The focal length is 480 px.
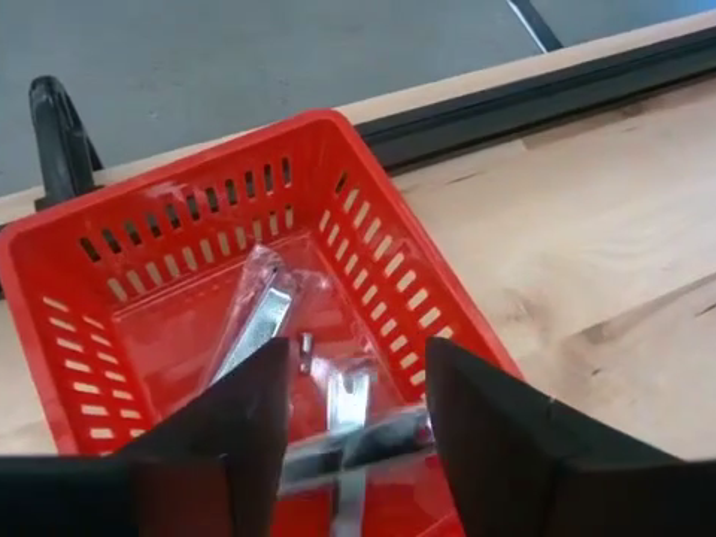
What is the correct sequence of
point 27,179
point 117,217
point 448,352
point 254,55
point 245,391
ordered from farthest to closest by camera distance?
point 254,55 → point 27,179 → point 117,217 → point 448,352 → point 245,391

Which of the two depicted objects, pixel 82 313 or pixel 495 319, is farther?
pixel 495 319

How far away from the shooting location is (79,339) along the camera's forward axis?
0.14 meters

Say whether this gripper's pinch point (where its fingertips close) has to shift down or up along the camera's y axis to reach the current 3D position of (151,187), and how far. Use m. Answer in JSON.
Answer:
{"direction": "up", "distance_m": 0.045}

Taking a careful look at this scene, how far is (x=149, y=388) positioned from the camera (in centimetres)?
16.5

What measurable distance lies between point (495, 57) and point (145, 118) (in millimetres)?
1041

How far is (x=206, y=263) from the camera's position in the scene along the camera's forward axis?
182 mm

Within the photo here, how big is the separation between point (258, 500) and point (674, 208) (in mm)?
246

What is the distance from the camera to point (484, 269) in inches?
8.33

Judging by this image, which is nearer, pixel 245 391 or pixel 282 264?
pixel 245 391

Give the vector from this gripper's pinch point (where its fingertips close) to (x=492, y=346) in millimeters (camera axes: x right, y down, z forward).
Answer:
(35, 1, 25)

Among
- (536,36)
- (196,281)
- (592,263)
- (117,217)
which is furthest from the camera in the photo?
(536,36)

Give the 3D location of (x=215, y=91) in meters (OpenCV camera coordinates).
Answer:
(-0.391, -0.483, 1.295)

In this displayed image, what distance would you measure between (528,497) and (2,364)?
0.18 m

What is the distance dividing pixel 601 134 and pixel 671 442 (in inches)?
5.78

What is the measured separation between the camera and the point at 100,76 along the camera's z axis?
1.26 metres

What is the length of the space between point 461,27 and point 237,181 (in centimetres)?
159.3

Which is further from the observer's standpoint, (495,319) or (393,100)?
(393,100)

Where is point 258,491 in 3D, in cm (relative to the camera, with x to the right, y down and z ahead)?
(-1.5, 3.3, 7.1)

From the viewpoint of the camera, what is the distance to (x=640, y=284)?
0.727 ft

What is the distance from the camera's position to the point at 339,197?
0.557 ft

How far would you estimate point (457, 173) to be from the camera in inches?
9.01

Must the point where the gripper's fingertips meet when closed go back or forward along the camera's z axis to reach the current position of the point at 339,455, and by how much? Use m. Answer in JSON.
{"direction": "forward", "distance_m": 0.044}

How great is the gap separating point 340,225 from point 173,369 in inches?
3.15

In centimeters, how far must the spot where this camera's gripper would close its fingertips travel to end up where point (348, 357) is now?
7.4

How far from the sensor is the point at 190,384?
16.9cm

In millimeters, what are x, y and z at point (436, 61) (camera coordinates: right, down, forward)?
(229, -613, 1454)
